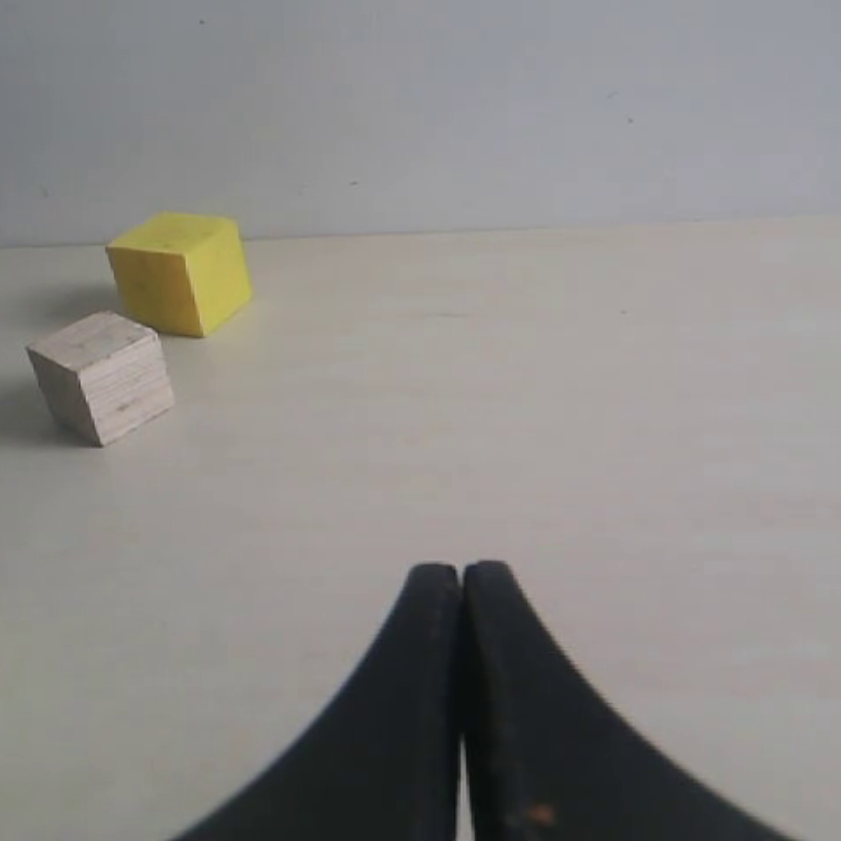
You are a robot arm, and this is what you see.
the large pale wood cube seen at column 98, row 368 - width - 70 millimetres.
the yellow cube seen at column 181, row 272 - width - 83 millimetres.
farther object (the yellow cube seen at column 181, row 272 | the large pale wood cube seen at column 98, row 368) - The yellow cube.
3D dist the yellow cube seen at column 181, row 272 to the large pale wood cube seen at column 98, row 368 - 110 millimetres.
